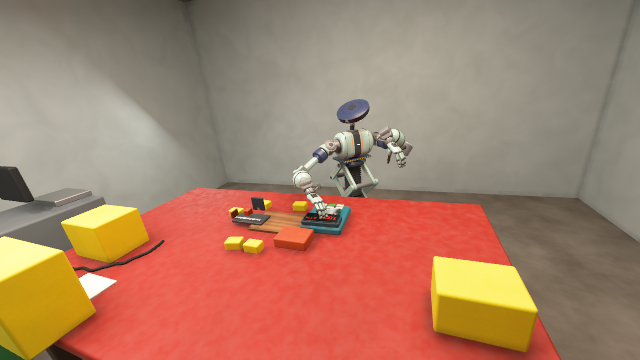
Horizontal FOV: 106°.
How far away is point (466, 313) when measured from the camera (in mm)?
698

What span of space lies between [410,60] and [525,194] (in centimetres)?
221.9

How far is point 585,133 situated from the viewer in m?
2.675

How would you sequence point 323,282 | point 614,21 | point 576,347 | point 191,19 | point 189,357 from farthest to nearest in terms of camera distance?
point 191,19, point 614,21, point 576,347, point 323,282, point 189,357

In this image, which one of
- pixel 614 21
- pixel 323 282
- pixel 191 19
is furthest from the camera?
pixel 191 19

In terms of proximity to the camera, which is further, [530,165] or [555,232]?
[530,165]

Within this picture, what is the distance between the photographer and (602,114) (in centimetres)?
257.4

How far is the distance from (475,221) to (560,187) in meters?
2.605

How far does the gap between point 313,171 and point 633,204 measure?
3.454 meters

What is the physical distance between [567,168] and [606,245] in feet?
3.558

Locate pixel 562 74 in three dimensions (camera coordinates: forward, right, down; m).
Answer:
(2.571, 2.552, -1.110)

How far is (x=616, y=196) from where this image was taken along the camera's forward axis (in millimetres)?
2363

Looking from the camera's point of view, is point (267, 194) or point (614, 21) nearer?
point (267, 194)

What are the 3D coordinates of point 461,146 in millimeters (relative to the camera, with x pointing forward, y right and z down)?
(3138, 1818, -430)

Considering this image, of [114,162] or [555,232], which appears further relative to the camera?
[114,162]

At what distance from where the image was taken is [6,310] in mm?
751

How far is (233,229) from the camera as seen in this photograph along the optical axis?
4.892ft

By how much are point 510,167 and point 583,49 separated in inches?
52.08

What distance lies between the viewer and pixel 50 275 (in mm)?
841

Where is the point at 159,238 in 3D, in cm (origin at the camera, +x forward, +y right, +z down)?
(147.5, -96.9, 35.3)

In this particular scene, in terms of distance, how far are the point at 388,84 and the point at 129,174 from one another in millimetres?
3505

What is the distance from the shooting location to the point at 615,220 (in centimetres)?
236.5

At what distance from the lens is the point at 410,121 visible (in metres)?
3.241
